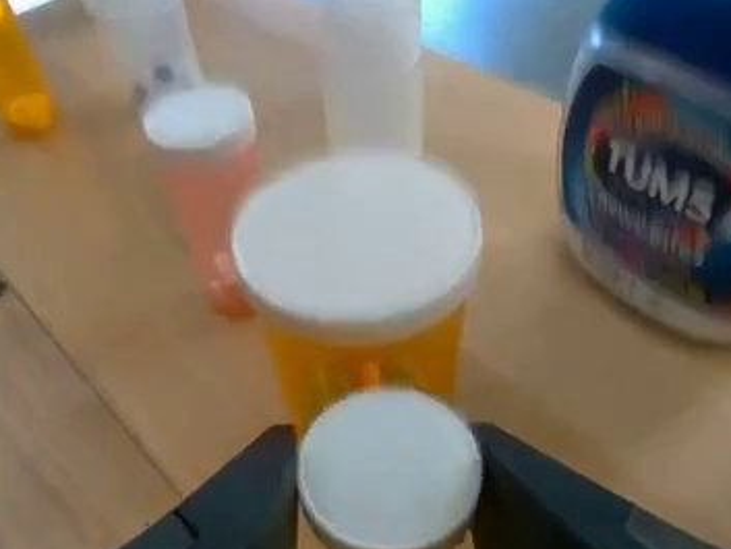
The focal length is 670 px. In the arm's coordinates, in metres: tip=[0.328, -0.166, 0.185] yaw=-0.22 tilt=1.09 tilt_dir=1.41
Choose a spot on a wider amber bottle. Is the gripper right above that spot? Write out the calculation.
Wider amber bottle: pixel (361, 280)
Spot straight below the gripper: (393, 449)
Gap right in the picture ≈ -0.004 m
Gap up in the picture ≈ 0.022 m
Picture right, in the arm's axes = (cos(yaw), sin(yaw)) = (cos(-0.22), sin(-0.22)) = (0.976, -0.218)
Picture up, in the arm's axes = (-sin(yaw), cos(yaw)) = (0.218, 0.976)
Move = gap right × picture right + gap up × picture up = -0.004 × (0.976, -0.218) + 0.022 × (0.218, 0.976) = (0.001, 0.022) m
Target = tip + move = (0.328, -0.166) + (0.001, 0.022) = (0.329, -0.144) m
Distance to move = √(0.001² + 0.022²) = 0.022 m
Lined up (within 0.02 m)? 0.022 ≥ 0.02, so no
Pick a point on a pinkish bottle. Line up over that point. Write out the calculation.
Pinkish bottle: pixel (206, 179)
Spot straight below the gripper: (393, 449)
Gap right in the picture ≈ -0.040 m
Gap up in the picture ≈ 0.074 m
Picture right, in the arm's axes = (cos(yaw), sin(yaw)) = (cos(-0.22), sin(-0.22)) = (0.976, -0.218)
Picture up, in the arm's axes = (-sin(yaw), cos(yaw)) = (0.218, 0.976)
Move = gap right × picture right + gap up × picture up = -0.040 × (0.976, -0.218) + 0.074 × (0.218, 0.976) = (-0.023, 0.081) m
Target = tip + move = (0.328, -0.166) + (-0.023, 0.081) = (0.305, -0.085) m
Distance to move = √((-0.023)² + 0.081²) = 0.084 m
Lined up to begin with (within 0.02 m)? 0.084 ≥ 0.02, so no
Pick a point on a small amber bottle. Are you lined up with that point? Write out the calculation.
Small amber bottle: pixel (382, 521)
Spot straight below the gripper: (393, 449)
Gap right in the picture ≈ -0.002 m
Gap up in the picture ≈ -0.017 m
Picture right, in the arm's axes = (cos(yaw), sin(yaw)) = (cos(-0.22), sin(-0.22)) = (0.976, -0.218)
Picture up, in the arm's axes = (-sin(yaw), cos(yaw)) = (0.218, 0.976)
Move = gap right × picture right + gap up × picture up = -0.002 × (0.976, -0.218) + (-0.017) × (0.218, 0.976) = (-0.006, -0.016) m
Target = tip + move = (0.328, -0.166) + (-0.006, -0.016) = (0.322, -0.182) m
Distance to move = √((-0.006)² + (-0.016)²) = 0.017 m
Lined up (within 0.02 m)? 0.017 < 0.02, so yes
